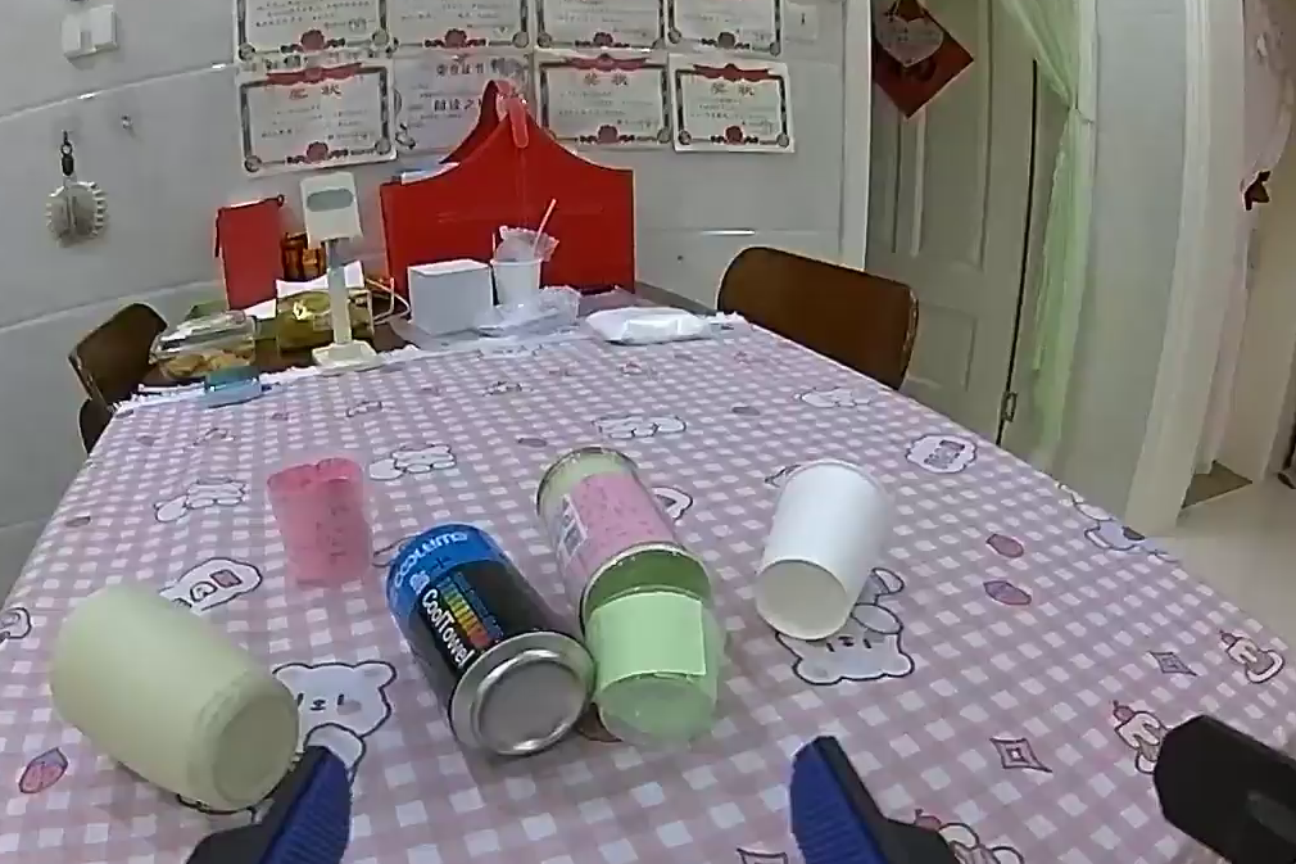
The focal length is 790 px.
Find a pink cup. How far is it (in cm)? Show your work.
Location: (320, 496)
Endpoints: (278, 528), (367, 515)
Apparent size = sqrt((367 - 278)^2 + (528 - 515)^2) = 90 px
Actual size ≈ 5.5 cm
Distance from the camera = focal length * actual size / apparent size = 790 * 5.5 / 90 = 48.3 cm
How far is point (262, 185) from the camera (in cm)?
122.5
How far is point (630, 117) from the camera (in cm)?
138.5
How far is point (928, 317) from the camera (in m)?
2.366
